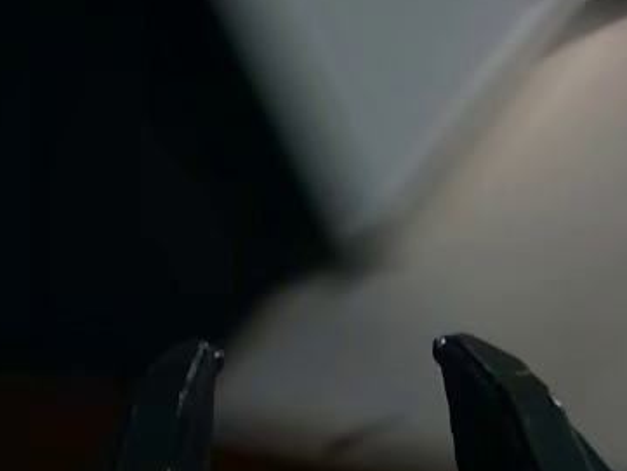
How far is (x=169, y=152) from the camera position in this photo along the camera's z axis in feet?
2.885

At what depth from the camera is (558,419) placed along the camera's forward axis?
0.083 metres

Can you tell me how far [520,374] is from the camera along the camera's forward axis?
0.092 m

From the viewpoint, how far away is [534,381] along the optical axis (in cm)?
9.0

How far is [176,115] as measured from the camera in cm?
87.9

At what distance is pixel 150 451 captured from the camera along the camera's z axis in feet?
0.250

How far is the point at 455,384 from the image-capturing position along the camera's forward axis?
0.105m

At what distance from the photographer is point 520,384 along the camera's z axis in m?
0.089

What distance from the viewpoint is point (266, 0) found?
785 mm
